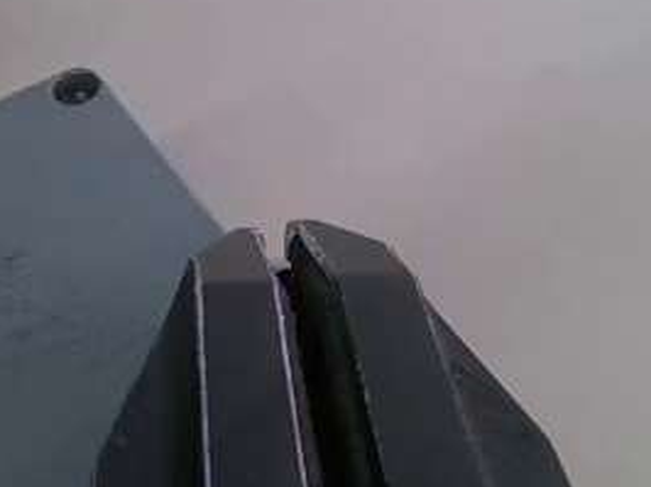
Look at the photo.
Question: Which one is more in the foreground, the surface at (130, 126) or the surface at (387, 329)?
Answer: The surface at (387, 329).

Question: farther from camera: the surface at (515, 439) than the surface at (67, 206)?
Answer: No

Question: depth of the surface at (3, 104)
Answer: Approximately 0.149 m.

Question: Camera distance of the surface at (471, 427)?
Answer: The depth is 0.068 m.

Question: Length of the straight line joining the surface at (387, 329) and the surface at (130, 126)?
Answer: 0.087 m

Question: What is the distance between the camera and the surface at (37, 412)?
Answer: That's 0.113 m.

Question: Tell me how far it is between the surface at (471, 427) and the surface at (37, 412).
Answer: Close to 0.064 m.

